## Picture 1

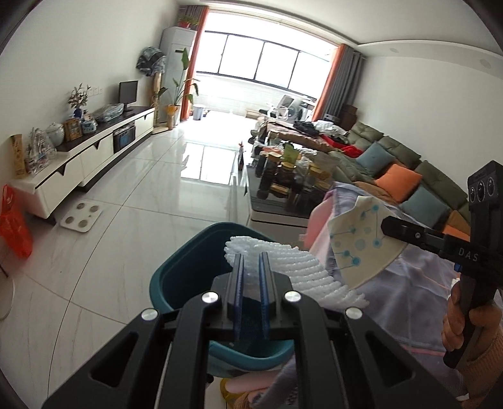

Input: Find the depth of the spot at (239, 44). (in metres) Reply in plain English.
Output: Looks like 3.47 m.
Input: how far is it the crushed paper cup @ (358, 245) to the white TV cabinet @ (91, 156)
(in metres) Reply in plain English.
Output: That's roughly 1.71 m.
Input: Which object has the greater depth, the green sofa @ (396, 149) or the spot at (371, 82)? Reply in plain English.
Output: I'd go with the spot at (371, 82).
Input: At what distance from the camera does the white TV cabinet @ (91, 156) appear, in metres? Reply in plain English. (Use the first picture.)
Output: Maybe 1.14 m.
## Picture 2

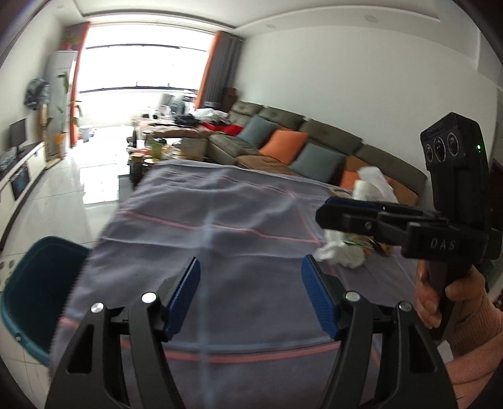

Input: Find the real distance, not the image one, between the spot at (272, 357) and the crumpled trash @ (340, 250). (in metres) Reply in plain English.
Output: About 0.16 m, straight-line.
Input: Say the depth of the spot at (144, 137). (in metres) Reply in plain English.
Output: Depth: 1.45 m.
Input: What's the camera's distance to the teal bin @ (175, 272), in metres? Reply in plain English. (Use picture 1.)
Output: 0.24 m, roughly.
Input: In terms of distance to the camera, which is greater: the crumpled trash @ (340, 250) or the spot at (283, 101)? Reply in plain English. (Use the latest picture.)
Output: The more distant is the spot at (283, 101).
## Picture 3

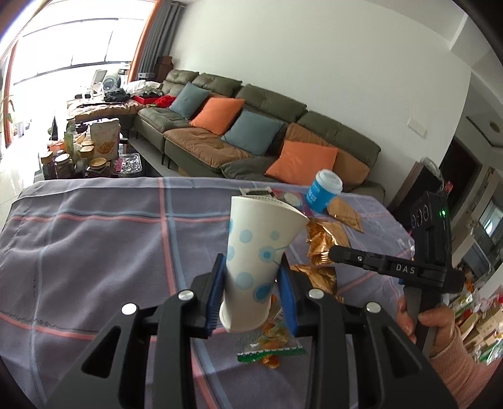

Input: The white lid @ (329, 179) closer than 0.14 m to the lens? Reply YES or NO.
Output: NO.
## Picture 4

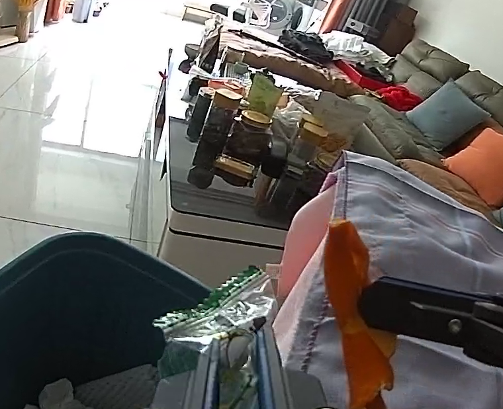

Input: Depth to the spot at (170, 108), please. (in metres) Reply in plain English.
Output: 1.27 m, roughly.
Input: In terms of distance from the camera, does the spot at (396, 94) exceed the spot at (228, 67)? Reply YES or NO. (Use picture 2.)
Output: NO.
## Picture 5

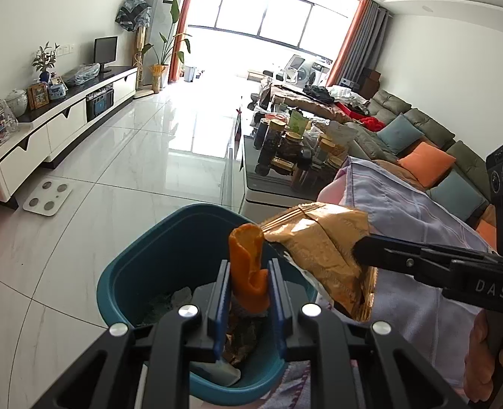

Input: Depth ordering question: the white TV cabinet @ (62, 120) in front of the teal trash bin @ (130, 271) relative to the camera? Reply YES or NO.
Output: NO.
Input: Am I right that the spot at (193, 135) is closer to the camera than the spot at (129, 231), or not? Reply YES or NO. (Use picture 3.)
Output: NO.
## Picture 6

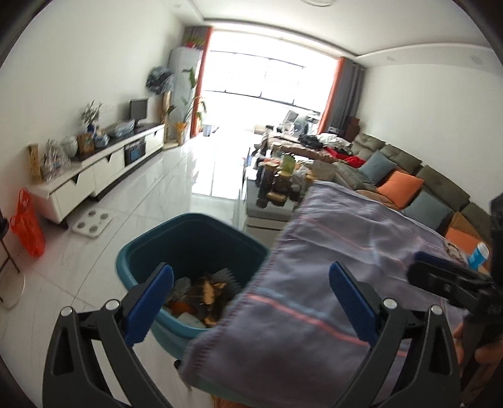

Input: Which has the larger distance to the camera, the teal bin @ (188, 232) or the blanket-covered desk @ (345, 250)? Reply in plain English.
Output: The teal bin, it's more distant.
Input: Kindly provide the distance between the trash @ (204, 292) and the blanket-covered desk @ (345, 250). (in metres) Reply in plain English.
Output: That's roughly 0.24 m.
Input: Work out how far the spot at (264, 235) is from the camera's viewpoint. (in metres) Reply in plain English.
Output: Roughly 0.91 m from the viewpoint.
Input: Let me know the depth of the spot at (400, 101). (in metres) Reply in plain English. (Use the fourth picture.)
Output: Close to 2.39 m.
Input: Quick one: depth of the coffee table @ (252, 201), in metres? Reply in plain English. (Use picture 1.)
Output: I'd estimate 0.90 m.
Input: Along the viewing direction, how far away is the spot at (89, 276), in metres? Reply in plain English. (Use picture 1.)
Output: The spot at (89, 276) sits about 0.70 m away.
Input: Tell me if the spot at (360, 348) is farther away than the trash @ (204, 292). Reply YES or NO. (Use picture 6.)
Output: NO.
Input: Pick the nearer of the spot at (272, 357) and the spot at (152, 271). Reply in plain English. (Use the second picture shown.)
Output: The spot at (272, 357) is nearer the lens.
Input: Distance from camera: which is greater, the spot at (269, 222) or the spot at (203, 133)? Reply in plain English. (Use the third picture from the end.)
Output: The spot at (203, 133) is the more distant one.
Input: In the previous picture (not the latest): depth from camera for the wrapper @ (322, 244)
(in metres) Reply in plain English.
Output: The wrapper @ (322, 244) sits about 0.15 m away.
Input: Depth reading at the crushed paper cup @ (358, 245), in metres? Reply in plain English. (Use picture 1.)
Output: I'd estimate 0.18 m.
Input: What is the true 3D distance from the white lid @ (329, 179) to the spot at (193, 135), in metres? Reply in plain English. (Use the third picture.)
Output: Looks like 1.31 m.
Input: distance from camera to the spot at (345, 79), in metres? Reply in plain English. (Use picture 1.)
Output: That's 2.83 m.
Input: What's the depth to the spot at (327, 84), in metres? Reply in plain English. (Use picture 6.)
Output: 3.91 m.
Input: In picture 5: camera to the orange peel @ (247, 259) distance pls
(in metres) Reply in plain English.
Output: 0.11 m, roughly.
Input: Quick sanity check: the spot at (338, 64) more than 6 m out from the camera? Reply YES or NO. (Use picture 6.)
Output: NO.
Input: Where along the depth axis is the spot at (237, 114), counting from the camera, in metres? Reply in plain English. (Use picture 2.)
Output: It's about 2.69 m away.
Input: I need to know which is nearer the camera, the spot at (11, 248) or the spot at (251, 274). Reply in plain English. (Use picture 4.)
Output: the spot at (251, 274)
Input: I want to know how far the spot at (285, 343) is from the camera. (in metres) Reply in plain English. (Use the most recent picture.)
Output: The depth is 0.12 m.
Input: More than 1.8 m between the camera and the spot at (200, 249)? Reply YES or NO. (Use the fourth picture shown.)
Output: NO.
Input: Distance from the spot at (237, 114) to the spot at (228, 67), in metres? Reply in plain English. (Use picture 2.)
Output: 1.33 m
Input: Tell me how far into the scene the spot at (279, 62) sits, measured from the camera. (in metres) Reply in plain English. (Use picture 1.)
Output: The spot at (279, 62) sits about 3.79 m away.
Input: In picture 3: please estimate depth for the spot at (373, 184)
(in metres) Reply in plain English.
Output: 1.33 m, roughly.
